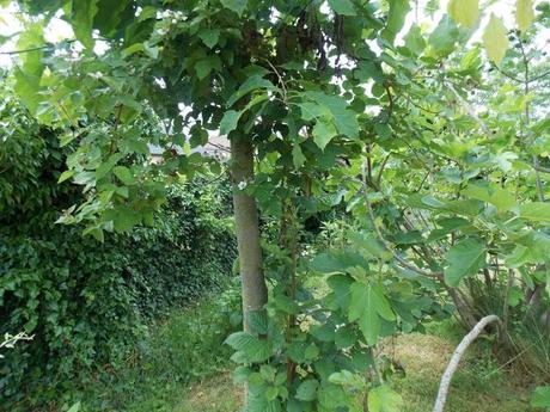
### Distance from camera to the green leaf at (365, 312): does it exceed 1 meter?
yes

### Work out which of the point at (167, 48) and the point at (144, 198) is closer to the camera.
Between the point at (167, 48) and the point at (144, 198), the lens is nearest to the point at (167, 48).

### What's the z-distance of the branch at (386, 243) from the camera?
The range from the camera to the branch at (386, 243) is 2.59 meters.

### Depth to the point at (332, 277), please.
The distance from the camera to the point at (332, 277) is 2.13 meters.

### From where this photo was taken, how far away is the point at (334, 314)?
The z-distance from the camera to the point at (334, 314) is 2.29 meters.

